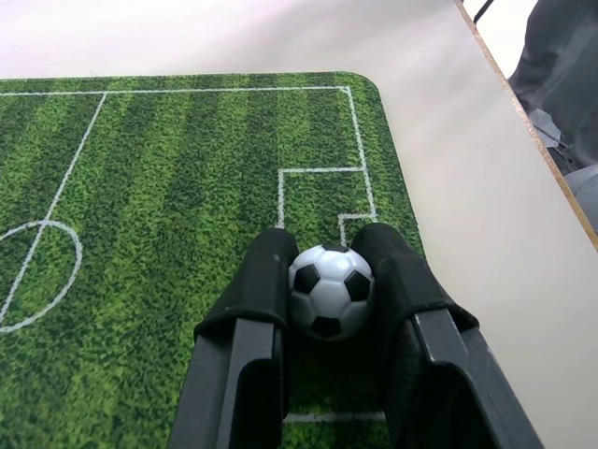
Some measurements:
Q: Determine the distance from the soccer ball at (329,291) to the point at (386,123). Roughly is fine.
A: 0.09 metres
Q: How far is the soccer ball at (329,291) from where the picture was taken? Roughly is fine.
A: 0.08 metres
Q: The point at (10,270) and the point at (324,300): which of them is farther from the lens?
A: the point at (10,270)
Q: I'd like to know how much farther the point at (533,167) is than the point at (195,249) from where the camera is. Roughly is fine.
A: 0.03 metres
Q: Compared to the point at (587,292), how much farther from the lens is the point at (386,123)? Roughly is fine.
A: 0.04 metres
